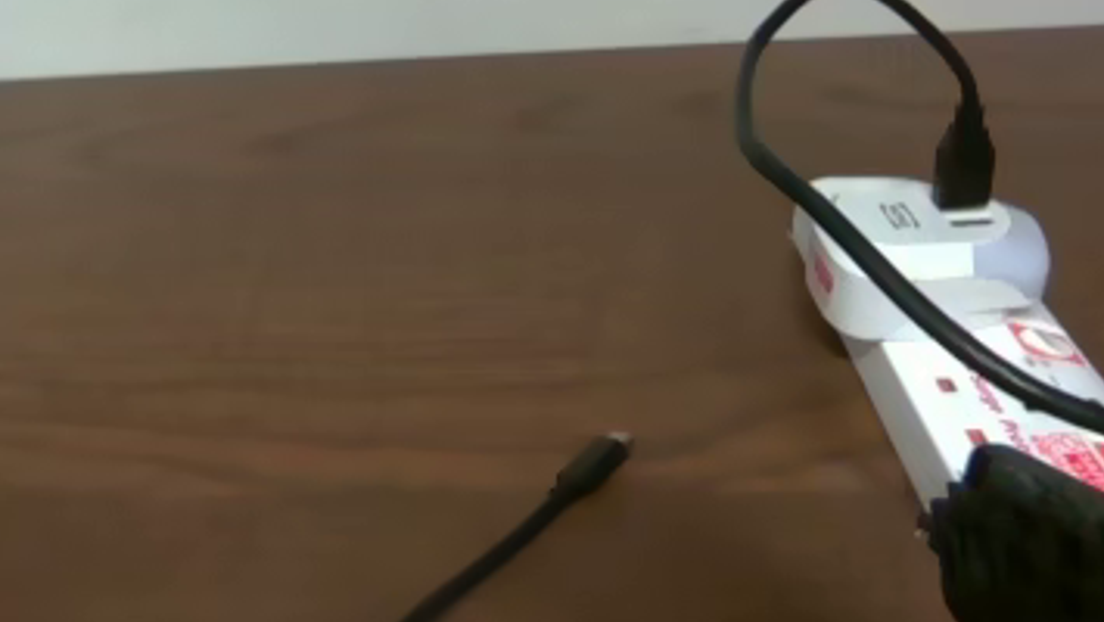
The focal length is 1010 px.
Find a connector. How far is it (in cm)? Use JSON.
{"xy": [965, 153], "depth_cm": 31.6}
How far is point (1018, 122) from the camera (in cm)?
48.4
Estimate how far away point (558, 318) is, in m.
0.387
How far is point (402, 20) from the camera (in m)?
0.607
